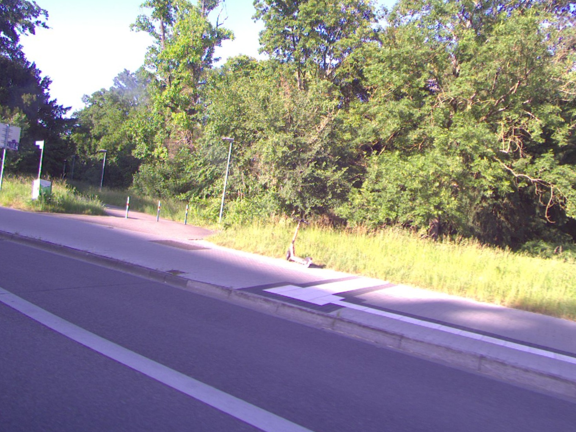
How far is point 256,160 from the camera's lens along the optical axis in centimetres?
2137

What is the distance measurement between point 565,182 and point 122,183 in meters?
42.8

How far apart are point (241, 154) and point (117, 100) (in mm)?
56047

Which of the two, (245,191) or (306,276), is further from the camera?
(245,191)

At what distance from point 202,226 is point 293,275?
13126 millimetres

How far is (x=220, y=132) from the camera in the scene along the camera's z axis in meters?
23.7

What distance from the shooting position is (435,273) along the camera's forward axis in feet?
33.3

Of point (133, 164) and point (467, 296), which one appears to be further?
point (133, 164)

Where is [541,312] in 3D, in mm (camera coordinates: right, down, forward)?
(5317, 1933, 8423)

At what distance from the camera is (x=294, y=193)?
20.8m

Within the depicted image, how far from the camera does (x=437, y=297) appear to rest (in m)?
8.74

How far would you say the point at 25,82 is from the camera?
136 feet

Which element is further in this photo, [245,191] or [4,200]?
[245,191]

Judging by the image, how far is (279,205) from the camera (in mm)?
22292

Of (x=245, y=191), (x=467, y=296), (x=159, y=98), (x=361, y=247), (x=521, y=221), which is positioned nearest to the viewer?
(x=467, y=296)

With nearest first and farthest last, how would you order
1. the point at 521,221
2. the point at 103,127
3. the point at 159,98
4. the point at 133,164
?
the point at 521,221 → the point at 159,98 → the point at 133,164 → the point at 103,127

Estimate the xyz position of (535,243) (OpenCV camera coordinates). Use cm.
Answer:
(1733, 184, 2821)

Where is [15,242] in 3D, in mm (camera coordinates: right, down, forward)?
(-6641, 632, 10693)

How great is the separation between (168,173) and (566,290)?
30.5 m

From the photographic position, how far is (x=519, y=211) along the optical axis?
30.4 meters

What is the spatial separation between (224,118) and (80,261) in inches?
645

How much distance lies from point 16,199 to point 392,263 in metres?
15.8

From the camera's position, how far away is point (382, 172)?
62.6ft
